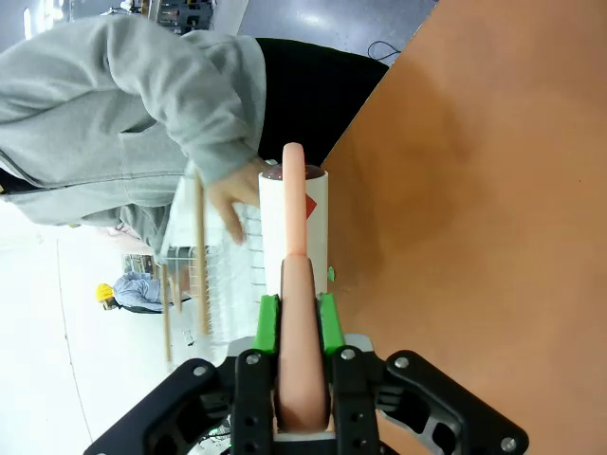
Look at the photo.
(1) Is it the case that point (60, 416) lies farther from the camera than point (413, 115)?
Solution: yes
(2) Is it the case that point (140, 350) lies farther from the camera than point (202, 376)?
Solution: yes
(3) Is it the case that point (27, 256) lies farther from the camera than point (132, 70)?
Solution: yes
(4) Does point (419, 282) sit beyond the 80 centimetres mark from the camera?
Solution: no
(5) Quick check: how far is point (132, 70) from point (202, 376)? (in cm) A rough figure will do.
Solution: about 43 centimetres
